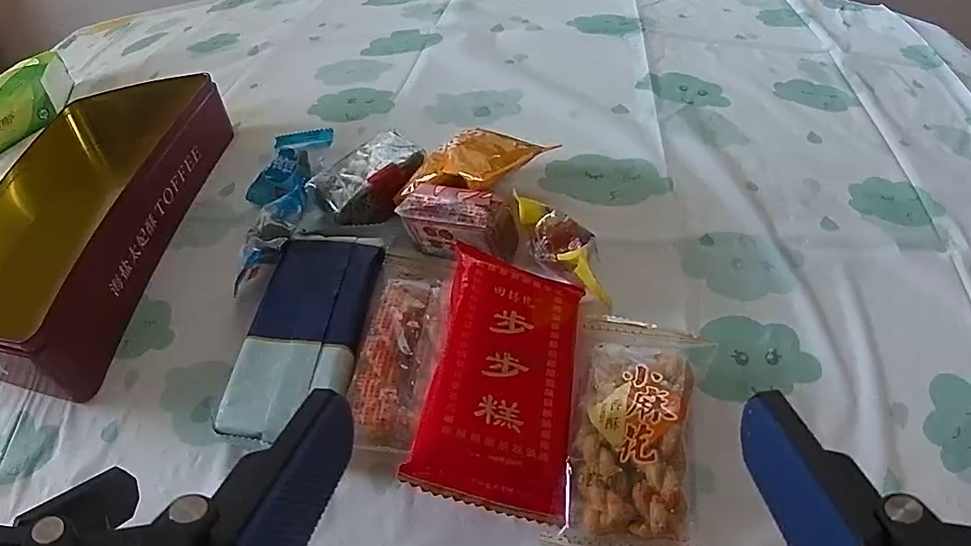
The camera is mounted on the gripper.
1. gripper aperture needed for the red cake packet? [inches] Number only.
2.1
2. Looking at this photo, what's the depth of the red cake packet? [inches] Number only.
7.1
